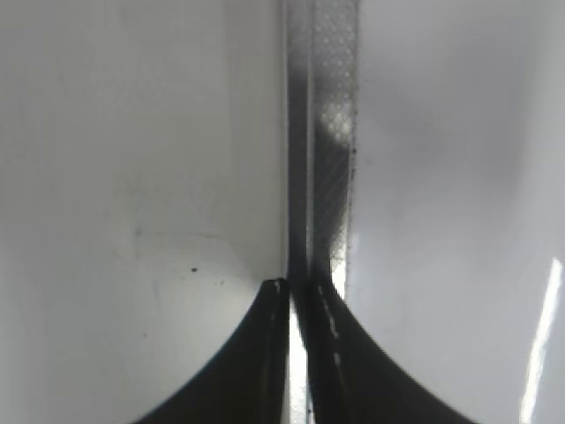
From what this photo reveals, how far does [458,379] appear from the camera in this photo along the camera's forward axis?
13.4 centimetres

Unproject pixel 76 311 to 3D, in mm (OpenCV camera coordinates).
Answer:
(-58, 32, 124)

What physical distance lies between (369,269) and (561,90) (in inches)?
2.53

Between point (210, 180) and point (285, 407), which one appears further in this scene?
point (285, 407)

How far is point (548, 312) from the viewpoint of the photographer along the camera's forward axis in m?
0.125

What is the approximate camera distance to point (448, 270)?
0.391 ft

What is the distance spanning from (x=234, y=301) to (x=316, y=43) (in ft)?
0.237

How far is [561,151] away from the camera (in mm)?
110

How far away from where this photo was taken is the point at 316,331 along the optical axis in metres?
0.094

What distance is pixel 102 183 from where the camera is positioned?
0.108m

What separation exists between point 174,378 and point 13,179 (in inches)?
2.87

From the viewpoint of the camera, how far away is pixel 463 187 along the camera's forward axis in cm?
11.1

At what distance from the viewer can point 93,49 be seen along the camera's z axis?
10.1cm

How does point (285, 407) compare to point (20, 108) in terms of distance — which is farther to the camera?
point (285, 407)

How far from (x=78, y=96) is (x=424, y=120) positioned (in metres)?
0.082

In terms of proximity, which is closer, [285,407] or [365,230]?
[365,230]

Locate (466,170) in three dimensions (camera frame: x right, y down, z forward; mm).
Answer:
(46, -7, 109)

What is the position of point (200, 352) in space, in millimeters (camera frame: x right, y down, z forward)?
(-24, 46, 130)

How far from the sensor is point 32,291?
121mm

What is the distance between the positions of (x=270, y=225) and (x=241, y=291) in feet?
0.074

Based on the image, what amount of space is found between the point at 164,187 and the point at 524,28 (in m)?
0.093
